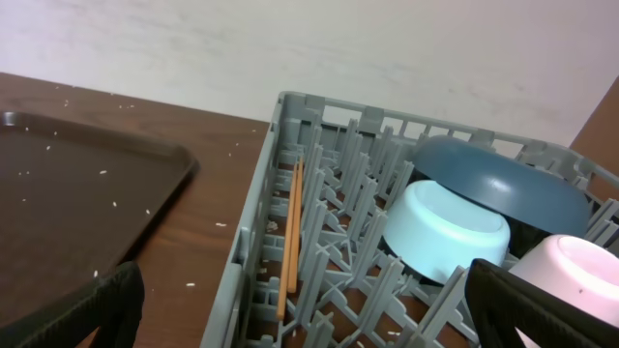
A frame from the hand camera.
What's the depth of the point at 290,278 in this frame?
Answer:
27.3cm, roughly.
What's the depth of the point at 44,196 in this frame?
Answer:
32.8cm, roughly.
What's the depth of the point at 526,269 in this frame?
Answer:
23.1cm, roughly.
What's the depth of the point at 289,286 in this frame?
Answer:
26.6cm, roughly.
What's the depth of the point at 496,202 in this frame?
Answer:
29.2cm, roughly.
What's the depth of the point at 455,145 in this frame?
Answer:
33.9cm, roughly.
